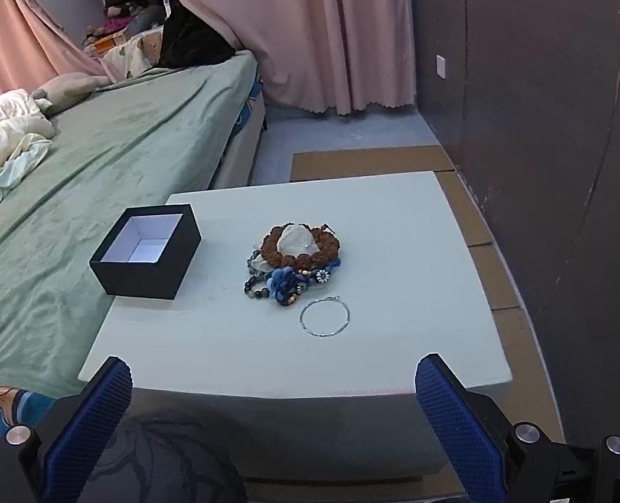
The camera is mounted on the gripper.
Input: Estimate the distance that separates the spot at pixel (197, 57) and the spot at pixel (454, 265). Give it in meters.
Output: approximately 1.508 m
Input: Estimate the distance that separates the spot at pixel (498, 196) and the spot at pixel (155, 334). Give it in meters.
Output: approximately 1.002 m
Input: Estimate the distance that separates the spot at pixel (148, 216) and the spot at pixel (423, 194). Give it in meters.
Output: approximately 0.385 m
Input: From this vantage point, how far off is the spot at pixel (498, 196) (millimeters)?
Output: approximately 989 mm
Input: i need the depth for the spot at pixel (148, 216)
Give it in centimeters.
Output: approximately 45.6 cm
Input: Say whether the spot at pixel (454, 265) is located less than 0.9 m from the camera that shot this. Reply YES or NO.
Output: YES
